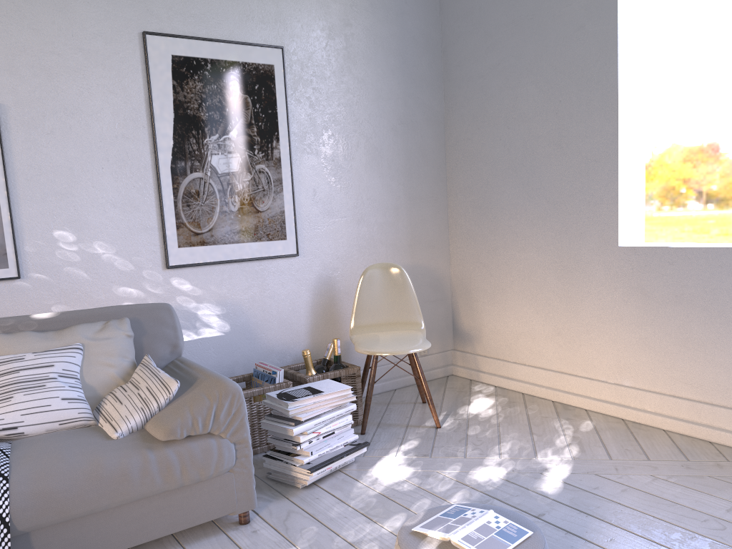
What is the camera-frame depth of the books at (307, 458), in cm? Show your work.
Opposite edges: (268, 454), (358, 436)
Real size parallel to the image plane ≈ 34.2 cm
Size in the image = √((358 − 268)² + (454 − 436)²) = 92 px
Focal length ≈ 630 px
Depth = focal length × real size / size in the image = 630 × 34.2 / 92 = 234.2 cm
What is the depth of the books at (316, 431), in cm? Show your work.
Opposite edges: (269, 436), (352, 418)
Real size parallel to the image plane ≈ 31.2 cm
Size in the image = √((352 − 269)² + (436 − 418)²) = 85 px
Depth = focal length × real size / size in the image = 630 × 31.2 / 85 = 231.2 cm
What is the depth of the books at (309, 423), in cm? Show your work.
Opposite edges: (261, 423), (354, 409)
Real size parallel to the image plane ≈ 35.0 cm
Size in the image = √((354 − 261)² + (423 − 409)²) = 94 px
Depth = focal length × real size / size in the image = 630 × 35.0 / 94 = 234.6 cm
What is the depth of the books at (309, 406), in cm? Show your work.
Opposite edges: (264, 404), (355, 399)
Real size parallel to the image plane ≈ 34.0 cm
Size in the image = √((355 − 264)² + (404 − 399)²) = 91 px
Depth = focal length × real size / size in the image = 630 × 34.0 / 91 = 235.4 cm
